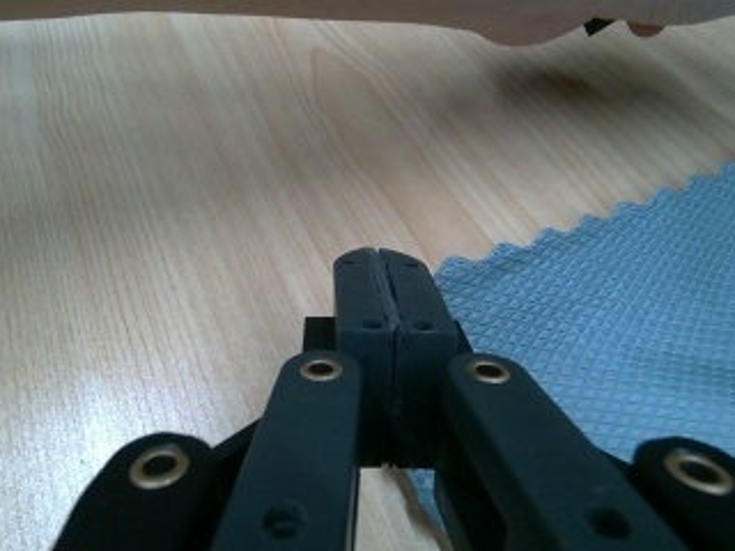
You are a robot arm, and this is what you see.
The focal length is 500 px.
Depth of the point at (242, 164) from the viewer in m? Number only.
0.161

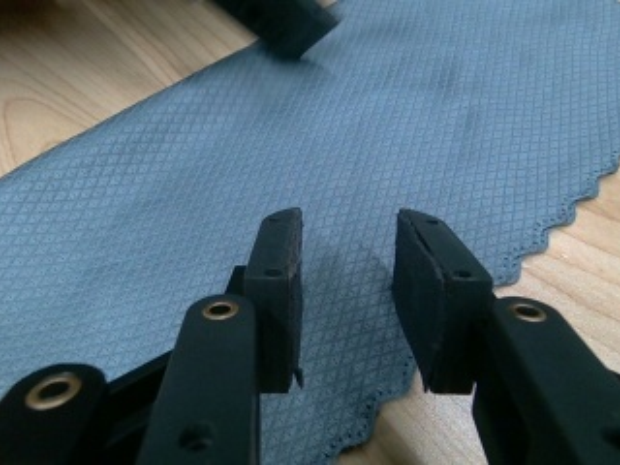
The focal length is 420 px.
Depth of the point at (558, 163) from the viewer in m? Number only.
0.131

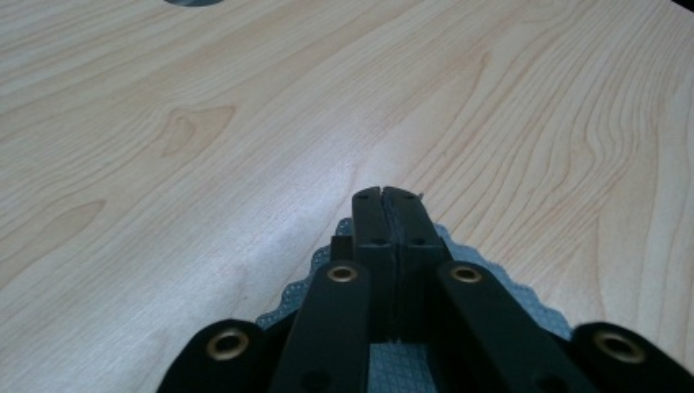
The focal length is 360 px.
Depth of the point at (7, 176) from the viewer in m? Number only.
0.138

